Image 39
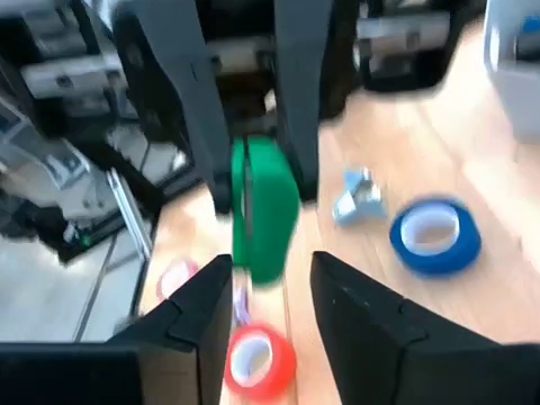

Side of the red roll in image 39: left.
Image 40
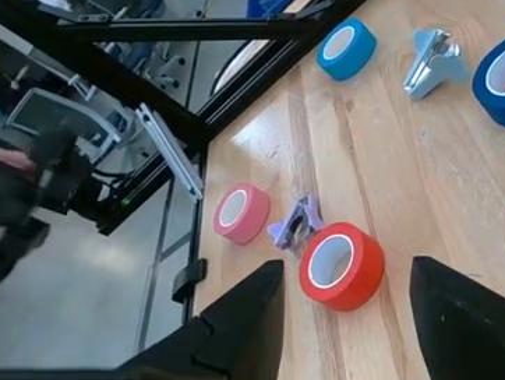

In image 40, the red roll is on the right.
